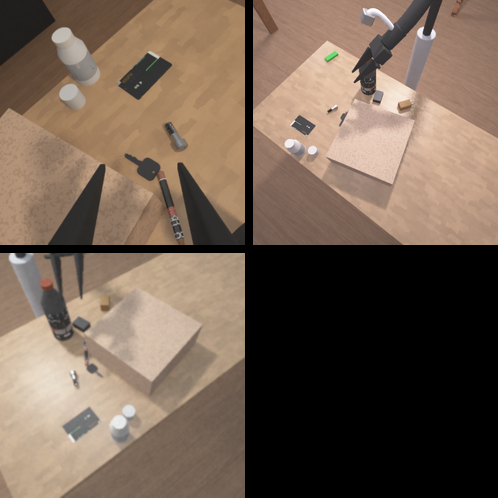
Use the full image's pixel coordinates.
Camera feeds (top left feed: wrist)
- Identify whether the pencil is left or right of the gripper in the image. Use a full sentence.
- Relative to the end effector, the pencil falls on the right.
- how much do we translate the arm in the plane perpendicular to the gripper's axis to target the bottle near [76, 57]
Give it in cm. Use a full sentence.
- Relative to where the gripper currently aims, the bottle near [76, 57] lies 9.6 centimetres left and 3.8 centimetres up.
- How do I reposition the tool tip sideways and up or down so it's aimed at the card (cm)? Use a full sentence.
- Aiming the tool tip at the card without moving forward requires 0.7 centimetres right and 0.4 centimetres up.
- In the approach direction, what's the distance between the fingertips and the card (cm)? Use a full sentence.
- Only counting the approach direction, the card is forward of the fingertip plane by 30.2 centimetres.
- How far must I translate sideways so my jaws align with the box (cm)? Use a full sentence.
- With respect to the gripper tips, the lateral displacement of the box is 9.8 centimetres left.
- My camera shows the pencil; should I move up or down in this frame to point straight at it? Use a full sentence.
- For pointing at the pencil, the required shift in the wrist image is down.
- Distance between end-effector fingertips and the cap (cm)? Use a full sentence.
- Measured at the fingertips, my distance to the cap is 28.5 centimetres.
